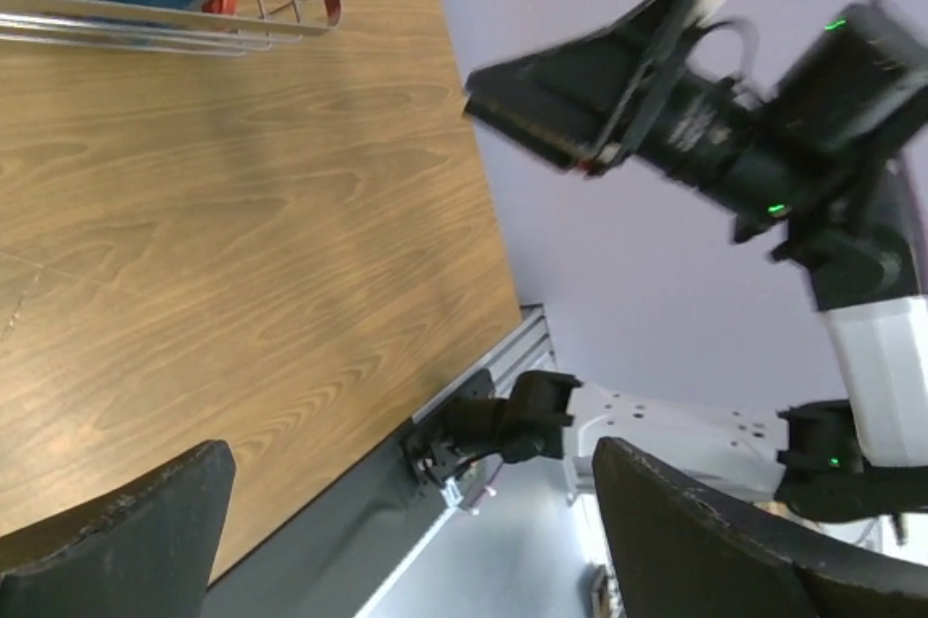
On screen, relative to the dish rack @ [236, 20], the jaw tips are lower.
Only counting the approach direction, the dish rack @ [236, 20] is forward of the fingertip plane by 340mm.
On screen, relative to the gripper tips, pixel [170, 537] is lower.
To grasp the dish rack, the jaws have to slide left.
